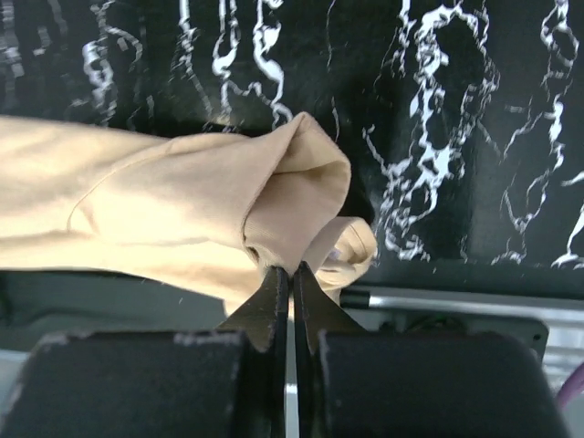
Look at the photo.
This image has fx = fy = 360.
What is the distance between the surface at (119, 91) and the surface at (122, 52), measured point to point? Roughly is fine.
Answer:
4 centimeters
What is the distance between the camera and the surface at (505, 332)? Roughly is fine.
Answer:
33 centimeters
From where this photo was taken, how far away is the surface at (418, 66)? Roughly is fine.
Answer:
30 centimeters
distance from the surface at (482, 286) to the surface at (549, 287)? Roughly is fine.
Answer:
6 centimeters
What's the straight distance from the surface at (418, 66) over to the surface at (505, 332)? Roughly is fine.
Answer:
26 centimeters
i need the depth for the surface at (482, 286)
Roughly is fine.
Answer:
34 centimeters
